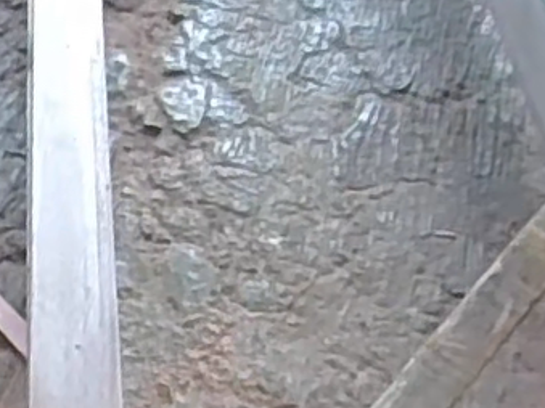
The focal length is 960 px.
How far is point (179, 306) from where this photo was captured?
772mm

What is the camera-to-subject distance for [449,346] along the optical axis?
63.1cm

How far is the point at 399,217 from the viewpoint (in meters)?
0.838

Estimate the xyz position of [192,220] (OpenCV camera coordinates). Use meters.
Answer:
(-0.070, 0.014, 0.819)

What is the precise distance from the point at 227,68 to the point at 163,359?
0.306 meters

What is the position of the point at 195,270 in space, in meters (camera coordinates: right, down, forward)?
(-0.065, 0.055, 0.791)

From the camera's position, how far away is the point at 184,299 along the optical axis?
774 millimetres

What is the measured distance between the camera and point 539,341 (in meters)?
0.785

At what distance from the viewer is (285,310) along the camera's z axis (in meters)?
0.778

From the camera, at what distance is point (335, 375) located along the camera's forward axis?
2.478 feet

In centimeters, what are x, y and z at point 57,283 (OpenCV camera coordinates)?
(-13.2, 4.9, 57.8)

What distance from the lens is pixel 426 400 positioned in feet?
1.990

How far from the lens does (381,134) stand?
2.909 feet

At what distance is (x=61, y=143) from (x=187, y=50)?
316 mm

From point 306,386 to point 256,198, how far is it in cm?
17.2
